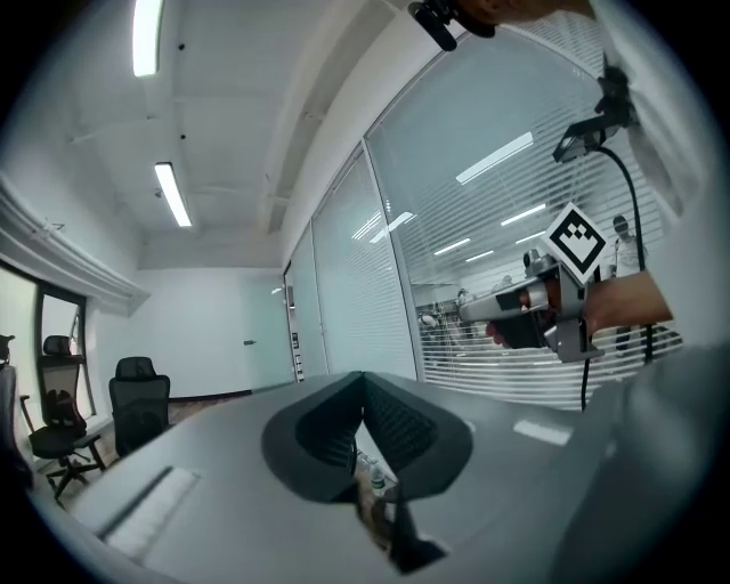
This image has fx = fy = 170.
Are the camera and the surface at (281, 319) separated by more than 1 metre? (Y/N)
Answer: Y
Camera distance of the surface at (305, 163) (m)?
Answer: 1.765
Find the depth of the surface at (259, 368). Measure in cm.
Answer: 244.2
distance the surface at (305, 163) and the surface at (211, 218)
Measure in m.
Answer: 1.853
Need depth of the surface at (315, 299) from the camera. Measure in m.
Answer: 1.645
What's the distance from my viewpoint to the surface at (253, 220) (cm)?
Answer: 260.4
